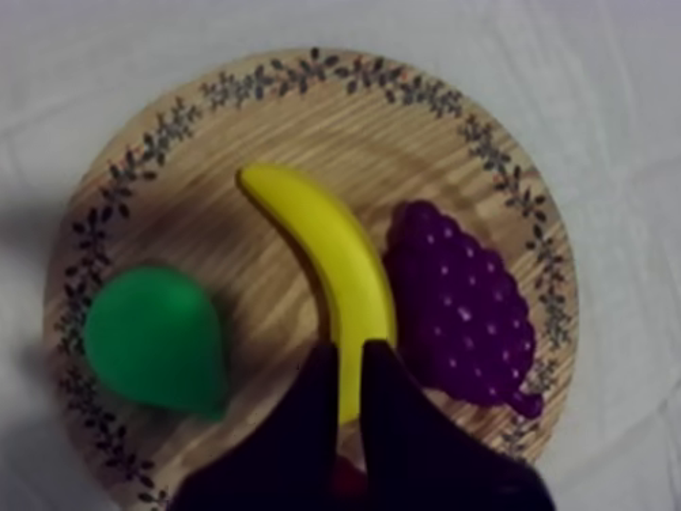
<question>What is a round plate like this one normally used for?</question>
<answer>Serving or holding food</answer>
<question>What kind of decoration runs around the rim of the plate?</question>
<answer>A ring of dark leafy sprigs with small reddish dots runs around the rim.</answer>
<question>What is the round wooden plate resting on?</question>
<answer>A white cloth</answer>
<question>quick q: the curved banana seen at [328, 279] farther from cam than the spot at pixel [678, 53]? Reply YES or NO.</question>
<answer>NO</answer>
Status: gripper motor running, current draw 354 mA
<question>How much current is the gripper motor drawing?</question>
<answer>354 mA</answer>
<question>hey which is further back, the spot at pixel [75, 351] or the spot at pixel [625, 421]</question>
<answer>spot at pixel [625, 421]</answer>
